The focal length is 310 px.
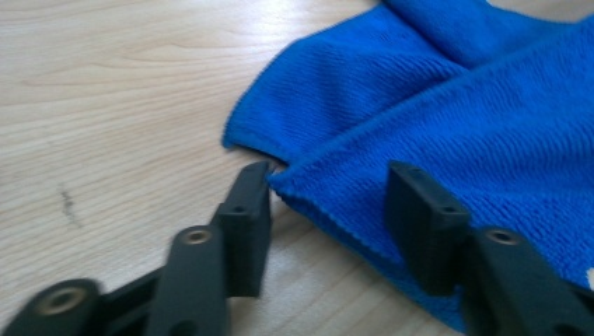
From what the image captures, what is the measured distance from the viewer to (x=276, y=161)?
0.109 m

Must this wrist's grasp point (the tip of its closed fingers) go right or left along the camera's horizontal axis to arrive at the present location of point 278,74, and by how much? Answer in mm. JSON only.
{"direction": "left", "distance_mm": 18}

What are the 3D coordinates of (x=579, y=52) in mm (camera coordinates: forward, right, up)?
(144, 134, 55)

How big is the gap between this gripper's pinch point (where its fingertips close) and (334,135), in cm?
2.2

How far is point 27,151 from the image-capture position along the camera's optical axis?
4.34 inches

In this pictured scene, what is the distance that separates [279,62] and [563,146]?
121mm

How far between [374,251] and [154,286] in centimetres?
5.9

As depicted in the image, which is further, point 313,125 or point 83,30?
point 83,30

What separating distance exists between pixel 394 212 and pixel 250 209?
4.3 cm

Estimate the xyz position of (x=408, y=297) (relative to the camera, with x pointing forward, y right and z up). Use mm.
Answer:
(101, 37, -43)

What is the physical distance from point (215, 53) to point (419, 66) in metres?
0.097

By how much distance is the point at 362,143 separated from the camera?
11.0cm

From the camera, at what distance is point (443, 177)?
0.110m

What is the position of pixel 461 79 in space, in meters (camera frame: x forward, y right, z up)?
(0.129, 0.070, 0.038)

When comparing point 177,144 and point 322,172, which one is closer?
point 322,172

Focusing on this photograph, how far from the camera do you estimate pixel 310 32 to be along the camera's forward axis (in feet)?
0.567

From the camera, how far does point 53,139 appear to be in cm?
11.5

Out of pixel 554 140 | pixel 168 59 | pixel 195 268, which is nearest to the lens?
pixel 195 268

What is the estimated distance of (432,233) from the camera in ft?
0.230

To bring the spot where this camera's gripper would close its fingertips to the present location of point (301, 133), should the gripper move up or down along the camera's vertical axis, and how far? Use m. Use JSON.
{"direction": "up", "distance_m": 0.021}

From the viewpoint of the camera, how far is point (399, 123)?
117 millimetres

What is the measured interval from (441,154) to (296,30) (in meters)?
0.110

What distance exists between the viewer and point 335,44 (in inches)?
5.57

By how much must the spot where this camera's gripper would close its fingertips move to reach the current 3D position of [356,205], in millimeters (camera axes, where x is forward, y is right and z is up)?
(-15, 9, -5)

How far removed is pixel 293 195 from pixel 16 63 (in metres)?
0.136

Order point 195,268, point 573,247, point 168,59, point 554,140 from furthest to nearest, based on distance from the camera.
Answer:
point 168,59
point 554,140
point 573,247
point 195,268
